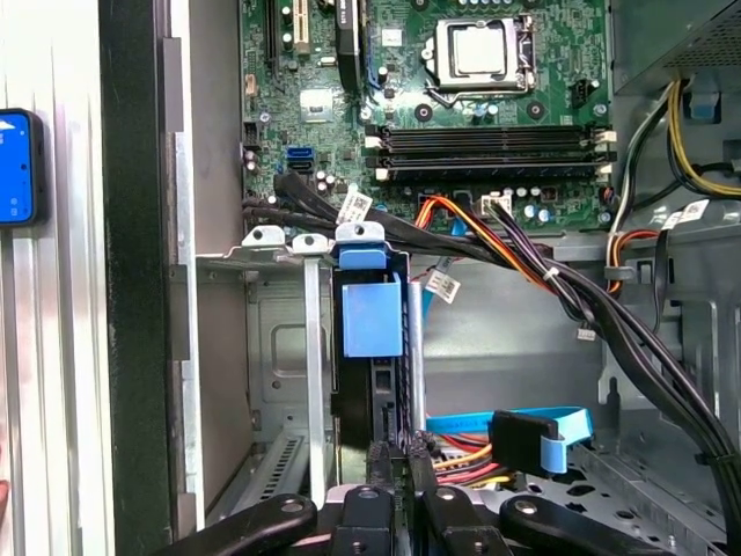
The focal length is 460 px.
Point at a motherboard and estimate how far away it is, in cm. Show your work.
Pixel: (400, 101)
Edges: (242, 116), (609, 116)
Apparent size = 609 − 242 = 367 px
True size ≈ 24.4 cm
Depth = focal length × true size / apparent size = 460 × 24.4 / 367 = 30.6 cm
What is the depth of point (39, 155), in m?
0.31
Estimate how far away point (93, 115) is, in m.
0.32
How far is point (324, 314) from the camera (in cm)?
17.0
